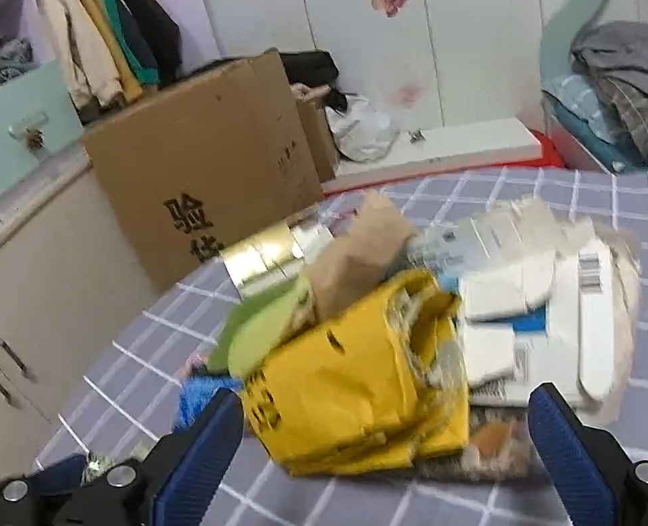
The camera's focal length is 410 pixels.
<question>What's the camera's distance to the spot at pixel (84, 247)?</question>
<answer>87.5 cm.</answer>
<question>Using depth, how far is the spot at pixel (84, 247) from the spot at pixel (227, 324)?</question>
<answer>81.8 cm.</answer>
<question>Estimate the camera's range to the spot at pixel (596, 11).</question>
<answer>98.3 cm.</answer>
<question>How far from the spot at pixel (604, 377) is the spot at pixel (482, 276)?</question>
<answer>6.1 cm.</answer>
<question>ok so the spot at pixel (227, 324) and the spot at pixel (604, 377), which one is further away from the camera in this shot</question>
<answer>The spot at pixel (227, 324).</answer>
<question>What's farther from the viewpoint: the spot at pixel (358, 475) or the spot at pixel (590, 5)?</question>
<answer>The spot at pixel (590, 5).</answer>
